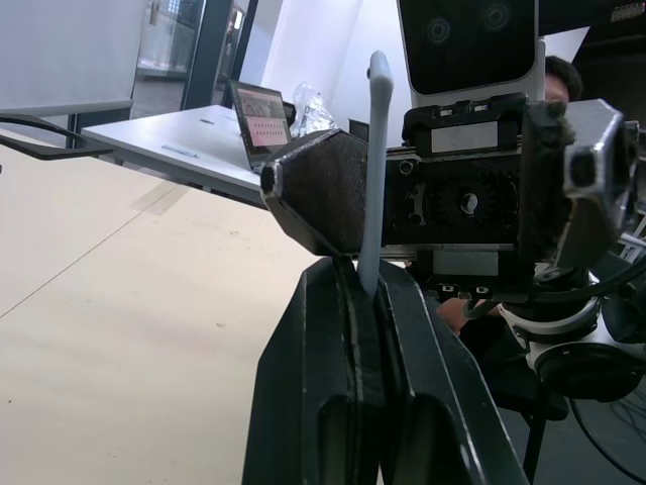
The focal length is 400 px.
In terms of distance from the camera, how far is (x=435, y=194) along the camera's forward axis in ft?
0.419

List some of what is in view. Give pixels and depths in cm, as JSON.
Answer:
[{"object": "open laptop", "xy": [260, 114], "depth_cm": 111.5}]

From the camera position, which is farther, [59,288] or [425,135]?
[59,288]

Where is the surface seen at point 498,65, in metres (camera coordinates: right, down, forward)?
(0.062, -0.062, 0.134)

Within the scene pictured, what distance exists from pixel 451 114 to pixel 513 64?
3.2cm

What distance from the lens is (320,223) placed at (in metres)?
0.085

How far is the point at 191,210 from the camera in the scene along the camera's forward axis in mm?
582

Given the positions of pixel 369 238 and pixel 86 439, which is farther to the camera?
pixel 86 439

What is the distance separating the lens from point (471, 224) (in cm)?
12.4

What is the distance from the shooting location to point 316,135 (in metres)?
0.101

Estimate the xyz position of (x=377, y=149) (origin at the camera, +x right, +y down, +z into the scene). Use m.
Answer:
(0.010, -0.016, 0.066)

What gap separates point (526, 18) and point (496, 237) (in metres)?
0.072

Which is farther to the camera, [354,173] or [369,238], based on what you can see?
[354,173]

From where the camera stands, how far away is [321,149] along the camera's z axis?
92mm

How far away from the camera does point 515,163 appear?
0.385 feet

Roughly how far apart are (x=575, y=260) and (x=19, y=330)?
331mm

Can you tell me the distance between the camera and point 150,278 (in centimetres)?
38.7

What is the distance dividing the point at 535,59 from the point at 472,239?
0.215 ft
